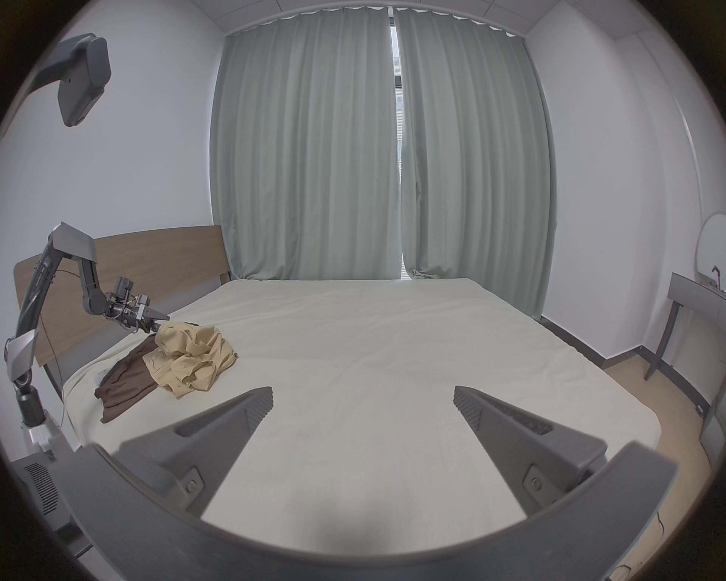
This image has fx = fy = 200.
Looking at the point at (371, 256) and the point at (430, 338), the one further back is the point at (371, 256).
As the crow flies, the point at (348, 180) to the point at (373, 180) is 0.17 metres.
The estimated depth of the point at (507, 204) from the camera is 1.20 metres.
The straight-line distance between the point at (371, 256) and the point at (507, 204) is 1.13 metres.
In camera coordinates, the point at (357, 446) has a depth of 0.30 metres.
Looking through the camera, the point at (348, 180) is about 1.27 metres away.
